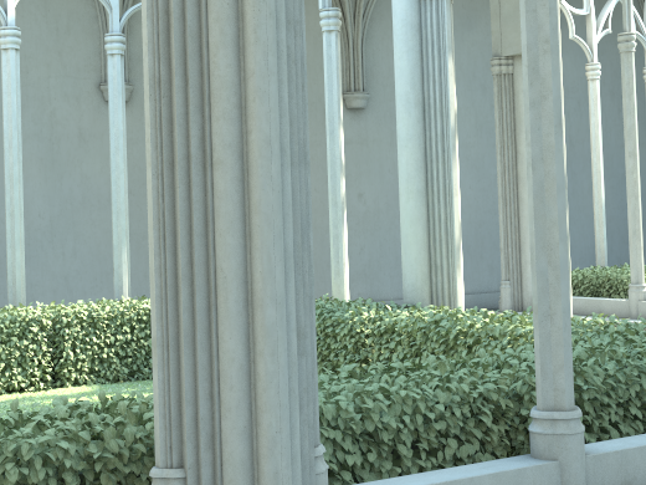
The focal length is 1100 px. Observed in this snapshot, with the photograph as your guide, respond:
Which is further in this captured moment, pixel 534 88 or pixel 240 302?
pixel 534 88

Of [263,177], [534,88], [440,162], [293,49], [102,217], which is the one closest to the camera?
[263,177]

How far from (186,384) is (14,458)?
772mm

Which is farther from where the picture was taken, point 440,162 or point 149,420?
point 440,162

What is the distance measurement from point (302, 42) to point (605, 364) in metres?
2.71

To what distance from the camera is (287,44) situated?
4.31 meters

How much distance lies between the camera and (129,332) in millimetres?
12010

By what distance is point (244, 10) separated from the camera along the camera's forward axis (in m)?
4.06

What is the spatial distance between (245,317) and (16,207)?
8814mm

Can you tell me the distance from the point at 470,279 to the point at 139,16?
8.09 metres

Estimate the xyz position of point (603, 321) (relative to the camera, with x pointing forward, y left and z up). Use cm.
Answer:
(840, -209, -59)

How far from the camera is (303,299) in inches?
172

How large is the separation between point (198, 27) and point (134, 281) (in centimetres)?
1377

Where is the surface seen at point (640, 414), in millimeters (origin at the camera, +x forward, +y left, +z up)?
(5943, -1667, -902)

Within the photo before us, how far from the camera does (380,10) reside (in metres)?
20.2

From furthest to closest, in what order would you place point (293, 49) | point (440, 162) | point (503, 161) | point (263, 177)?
point (503, 161) > point (440, 162) > point (293, 49) > point (263, 177)

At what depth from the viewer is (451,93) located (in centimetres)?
1038

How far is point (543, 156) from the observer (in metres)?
5.14

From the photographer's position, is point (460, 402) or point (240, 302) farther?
point (460, 402)

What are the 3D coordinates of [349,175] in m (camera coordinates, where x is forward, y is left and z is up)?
(19.80, -0.47, 1.20)

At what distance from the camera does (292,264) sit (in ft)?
13.8

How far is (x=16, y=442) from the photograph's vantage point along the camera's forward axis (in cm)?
425

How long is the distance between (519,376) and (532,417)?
0.47m
